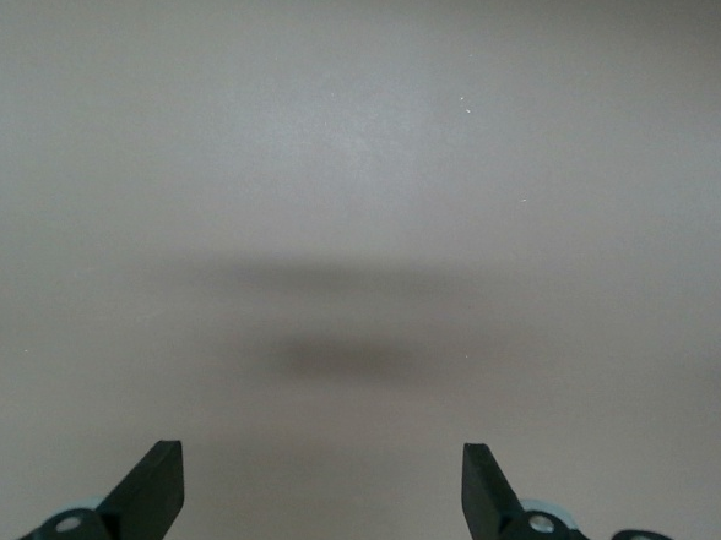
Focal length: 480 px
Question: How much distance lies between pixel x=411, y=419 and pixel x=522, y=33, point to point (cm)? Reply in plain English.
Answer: They're about 38.1 centimeters apart.

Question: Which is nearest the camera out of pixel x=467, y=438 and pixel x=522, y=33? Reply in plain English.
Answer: Looks like pixel x=522, y=33.

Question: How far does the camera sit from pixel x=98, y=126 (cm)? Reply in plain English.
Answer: Roughly 43.3 centimeters from the viewpoint.

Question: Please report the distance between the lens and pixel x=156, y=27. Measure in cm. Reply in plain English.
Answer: Maybe 42.2 centimeters.

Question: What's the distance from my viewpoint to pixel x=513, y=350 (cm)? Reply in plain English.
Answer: Approximately 47.5 centimeters.

